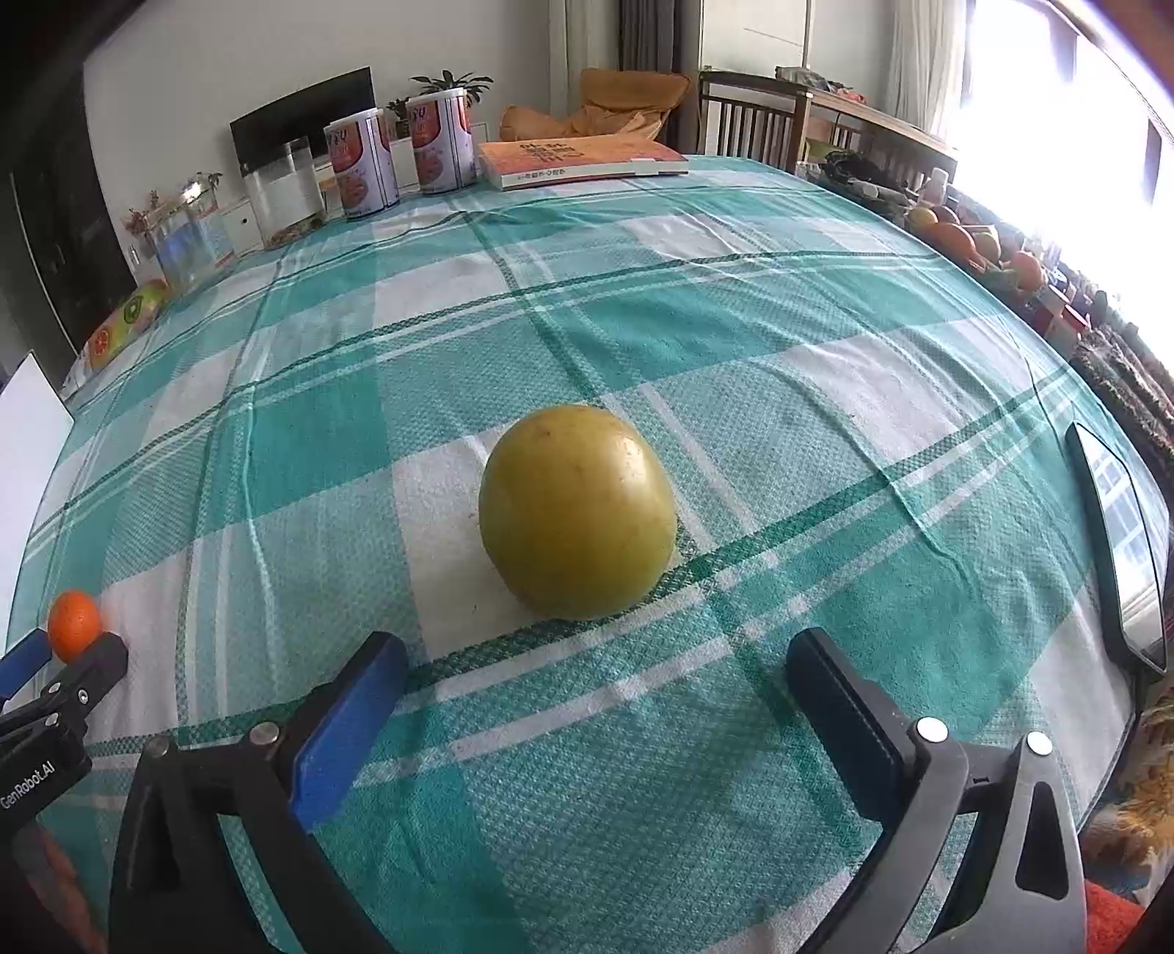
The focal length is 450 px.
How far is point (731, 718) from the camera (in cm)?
9.9
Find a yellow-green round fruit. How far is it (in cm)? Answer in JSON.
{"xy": [577, 498], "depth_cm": 8.8}
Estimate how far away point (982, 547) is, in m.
0.122
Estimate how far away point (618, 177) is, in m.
0.371
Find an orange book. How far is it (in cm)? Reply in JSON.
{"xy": [523, 164], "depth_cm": 34.8}
